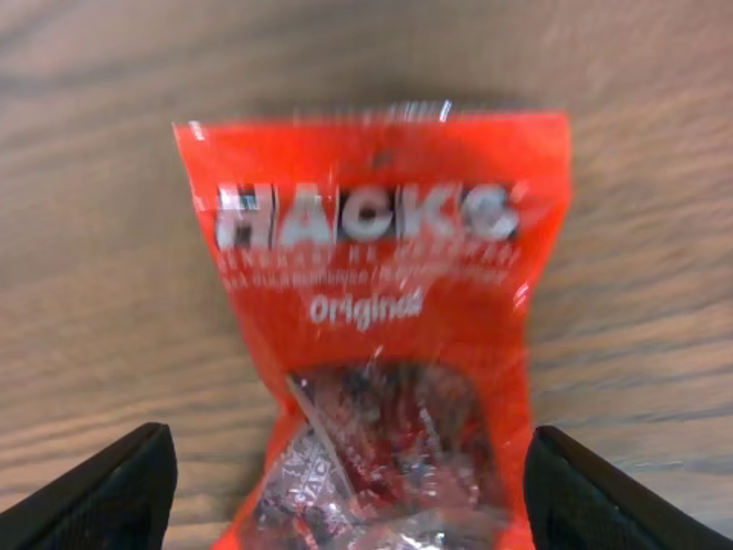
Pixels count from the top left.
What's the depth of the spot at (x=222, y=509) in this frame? 184 millimeters.
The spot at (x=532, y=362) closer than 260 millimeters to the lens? Yes.
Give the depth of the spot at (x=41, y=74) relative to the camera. 231 millimeters.
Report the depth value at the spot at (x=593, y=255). 167 millimeters.
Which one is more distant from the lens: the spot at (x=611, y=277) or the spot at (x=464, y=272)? The spot at (x=611, y=277).
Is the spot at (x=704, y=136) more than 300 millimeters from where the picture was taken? No.
